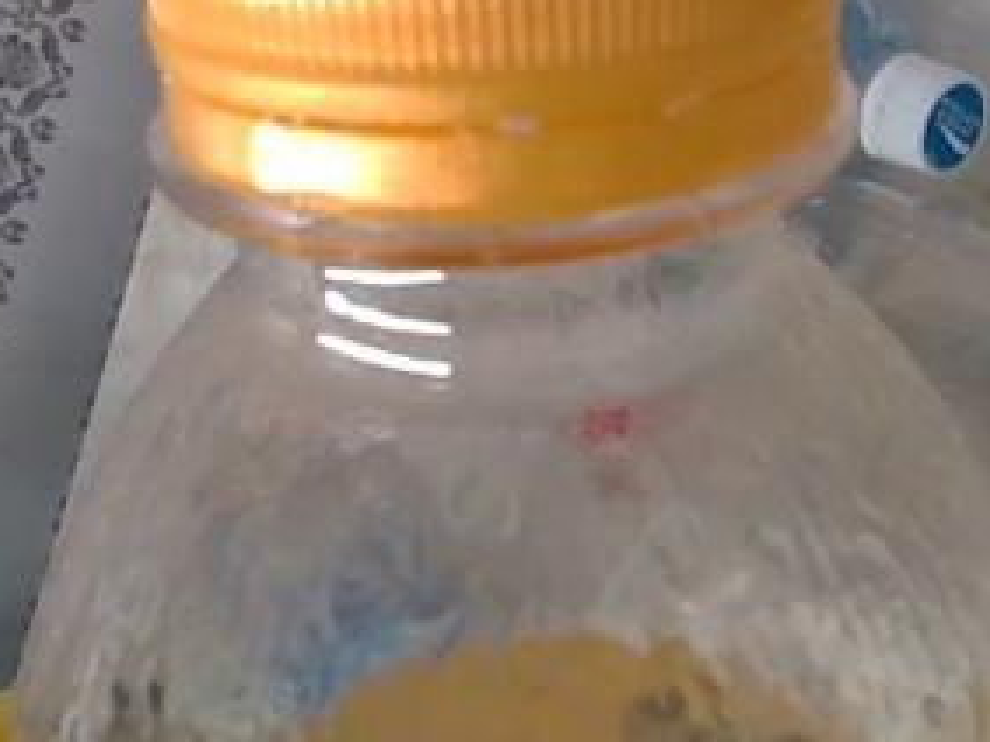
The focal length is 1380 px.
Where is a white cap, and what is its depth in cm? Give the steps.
Location: (925, 113)
Opposite edges: (902, 165), (942, 65)
Apparent size = √((942 − 902)² + (165 − 65)²) = 108 px
Real size ≈ 2.9 cm
Distance from the camera = focal length × real size ÷ apparent size = 1380 × 2.9 ÷ 108 = 37.1 cm
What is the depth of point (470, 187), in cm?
6.7
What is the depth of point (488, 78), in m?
0.066
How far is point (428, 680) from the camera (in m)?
0.066
